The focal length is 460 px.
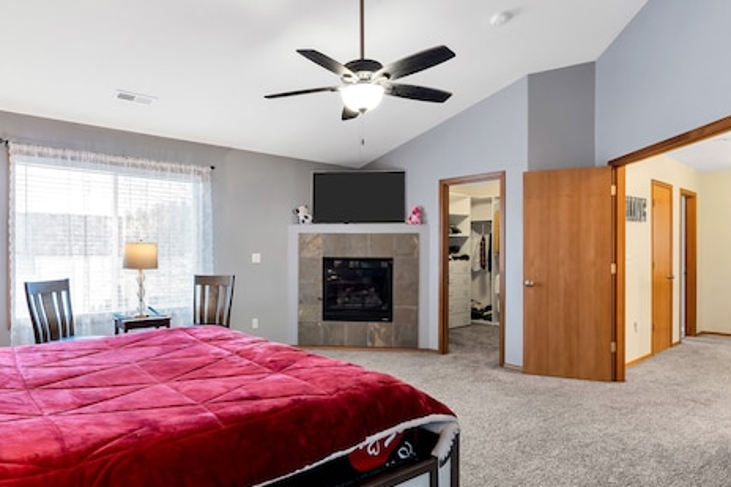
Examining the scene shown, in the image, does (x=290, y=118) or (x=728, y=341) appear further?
(x=728, y=341)

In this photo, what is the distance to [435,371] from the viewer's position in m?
4.79

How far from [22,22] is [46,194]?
1706 mm

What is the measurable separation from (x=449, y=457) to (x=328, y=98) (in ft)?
11.0

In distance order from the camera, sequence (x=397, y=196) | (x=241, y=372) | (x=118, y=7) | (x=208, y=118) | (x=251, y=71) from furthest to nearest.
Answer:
(x=397, y=196)
(x=208, y=118)
(x=251, y=71)
(x=118, y=7)
(x=241, y=372)

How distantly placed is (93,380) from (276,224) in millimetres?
3951

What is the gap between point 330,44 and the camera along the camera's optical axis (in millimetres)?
3527

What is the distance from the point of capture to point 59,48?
292 centimetres

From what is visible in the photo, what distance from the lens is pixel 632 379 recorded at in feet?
15.6

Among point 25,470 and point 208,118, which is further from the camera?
point 208,118

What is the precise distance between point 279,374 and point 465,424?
6.13ft

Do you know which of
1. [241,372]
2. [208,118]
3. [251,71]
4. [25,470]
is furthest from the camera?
[208,118]

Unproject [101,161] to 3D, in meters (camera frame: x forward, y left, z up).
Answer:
(4.16, 2.54, 0.79)

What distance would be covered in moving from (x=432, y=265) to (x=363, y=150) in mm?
1703

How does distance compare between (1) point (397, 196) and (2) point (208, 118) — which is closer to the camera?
(2) point (208, 118)

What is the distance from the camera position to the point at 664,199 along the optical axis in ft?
20.2

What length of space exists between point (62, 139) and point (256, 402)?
12.0 ft

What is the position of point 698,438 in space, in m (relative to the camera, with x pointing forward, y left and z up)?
(3.32, -2.12, -1.26)

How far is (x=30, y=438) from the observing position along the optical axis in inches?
47.2

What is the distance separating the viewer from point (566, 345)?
15.3ft

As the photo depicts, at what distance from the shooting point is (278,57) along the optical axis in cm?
356

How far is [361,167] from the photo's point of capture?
6.52 metres

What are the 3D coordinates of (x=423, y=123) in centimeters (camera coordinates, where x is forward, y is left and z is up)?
(551, -64, 141)
